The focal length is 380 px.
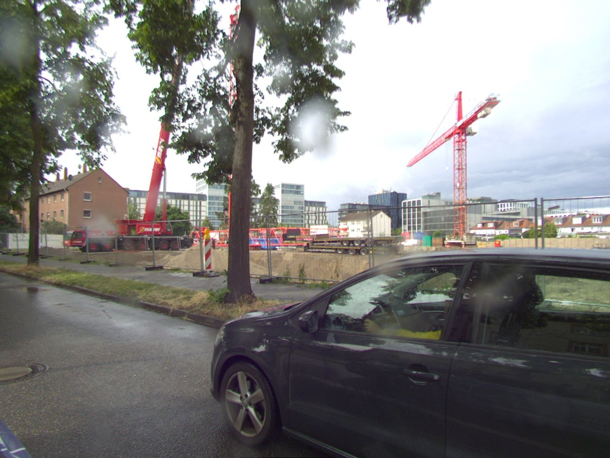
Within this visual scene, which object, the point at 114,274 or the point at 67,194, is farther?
the point at 67,194

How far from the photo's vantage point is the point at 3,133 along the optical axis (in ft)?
86.6

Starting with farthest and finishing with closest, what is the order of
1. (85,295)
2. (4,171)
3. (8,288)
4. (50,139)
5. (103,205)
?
(103,205), (4,171), (50,139), (8,288), (85,295)

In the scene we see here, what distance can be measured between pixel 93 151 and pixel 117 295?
13.0 m

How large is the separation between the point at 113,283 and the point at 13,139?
1769 centimetres

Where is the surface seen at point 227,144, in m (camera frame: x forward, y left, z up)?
(8.90, 1.85, 1.93)

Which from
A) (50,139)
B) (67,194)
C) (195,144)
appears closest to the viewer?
(195,144)

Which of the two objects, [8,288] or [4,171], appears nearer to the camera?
[8,288]

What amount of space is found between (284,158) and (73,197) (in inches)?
2383

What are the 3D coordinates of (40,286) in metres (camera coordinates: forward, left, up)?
(11.93, 8.59, -1.79)

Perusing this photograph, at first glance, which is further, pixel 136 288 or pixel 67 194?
pixel 67 194

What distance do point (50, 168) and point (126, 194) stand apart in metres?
42.5

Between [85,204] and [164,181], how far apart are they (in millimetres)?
18552

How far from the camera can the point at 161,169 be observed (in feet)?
167

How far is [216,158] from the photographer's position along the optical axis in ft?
31.4

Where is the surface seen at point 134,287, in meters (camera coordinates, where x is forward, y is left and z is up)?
(10.27, 4.72, -1.57)

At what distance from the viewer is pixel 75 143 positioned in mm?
18869

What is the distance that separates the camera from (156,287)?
1008 centimetres

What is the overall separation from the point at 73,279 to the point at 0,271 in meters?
7.10

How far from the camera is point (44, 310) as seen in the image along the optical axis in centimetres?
767

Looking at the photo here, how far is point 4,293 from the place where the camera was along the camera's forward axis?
394 inches

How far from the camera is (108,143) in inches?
692

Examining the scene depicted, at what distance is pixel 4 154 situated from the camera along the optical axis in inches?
1022
